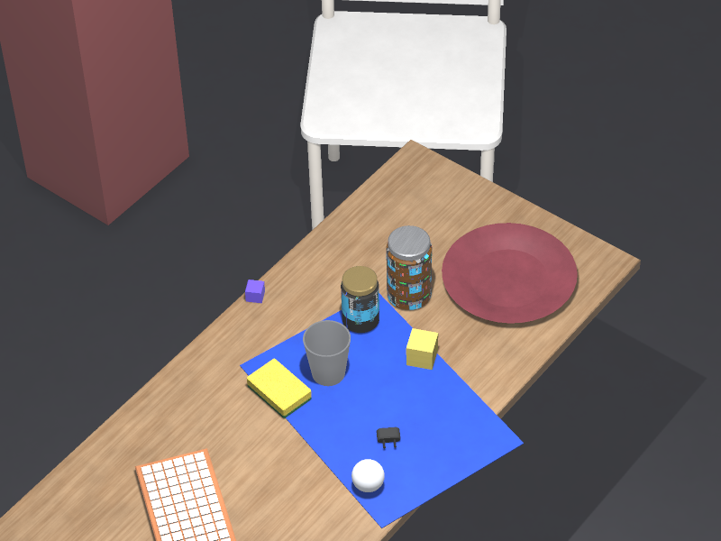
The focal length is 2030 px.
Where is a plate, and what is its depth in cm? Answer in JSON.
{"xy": [509, 272], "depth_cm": 384.9}
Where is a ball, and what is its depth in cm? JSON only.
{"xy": [368, 475], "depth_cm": 347.6}
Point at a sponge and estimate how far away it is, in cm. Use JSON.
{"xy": [278, 388], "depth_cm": 364.0}
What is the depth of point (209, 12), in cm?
539.3
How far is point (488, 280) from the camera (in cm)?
383.7
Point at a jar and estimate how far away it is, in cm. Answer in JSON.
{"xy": [408, 268], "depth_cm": 370.4}
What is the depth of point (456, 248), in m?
3.875
